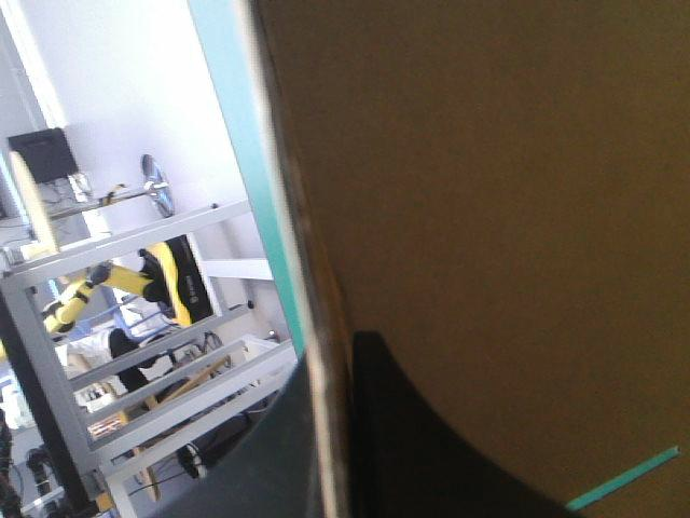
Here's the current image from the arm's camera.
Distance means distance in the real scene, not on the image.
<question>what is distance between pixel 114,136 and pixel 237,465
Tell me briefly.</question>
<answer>That's roughly 13.1 feet.</answer>
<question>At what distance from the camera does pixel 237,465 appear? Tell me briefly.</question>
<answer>Approximately 0.2 feet.</answer>
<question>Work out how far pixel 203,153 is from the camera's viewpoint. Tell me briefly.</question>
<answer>I'd estimate 8.6 feet.</answer>
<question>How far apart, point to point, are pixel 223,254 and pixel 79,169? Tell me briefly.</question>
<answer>The distance is about 9.5 feet.</answer>
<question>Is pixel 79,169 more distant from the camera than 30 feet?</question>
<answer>nope</answer>
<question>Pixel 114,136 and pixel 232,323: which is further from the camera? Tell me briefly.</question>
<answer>That would be pixel 114,136.</answer>
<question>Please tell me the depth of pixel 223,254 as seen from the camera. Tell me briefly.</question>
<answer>Depth: 8.6 feet.</answer>
